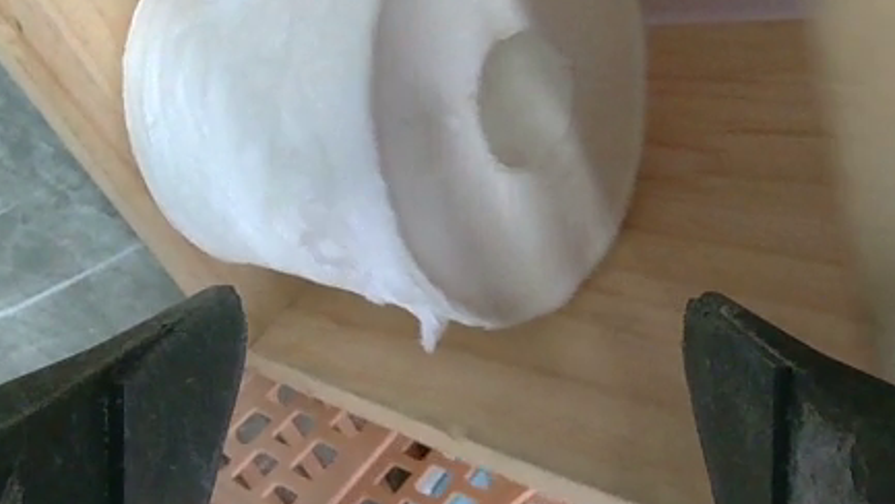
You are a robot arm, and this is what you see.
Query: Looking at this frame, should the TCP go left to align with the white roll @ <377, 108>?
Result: yes
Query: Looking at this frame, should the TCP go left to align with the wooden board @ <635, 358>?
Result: no
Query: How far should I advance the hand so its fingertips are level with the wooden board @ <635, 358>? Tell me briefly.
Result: It's 1.8 centimetres.
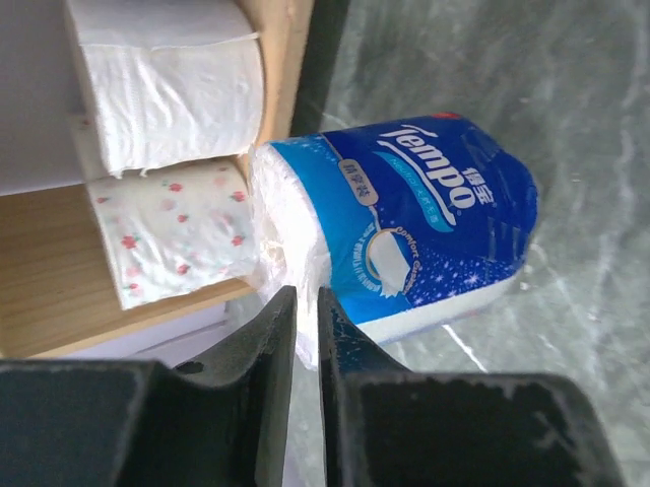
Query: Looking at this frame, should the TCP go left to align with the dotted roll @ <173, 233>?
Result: yes
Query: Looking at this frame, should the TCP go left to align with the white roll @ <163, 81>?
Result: yes
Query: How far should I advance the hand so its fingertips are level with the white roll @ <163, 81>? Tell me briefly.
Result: It's 13.9 centimetres.
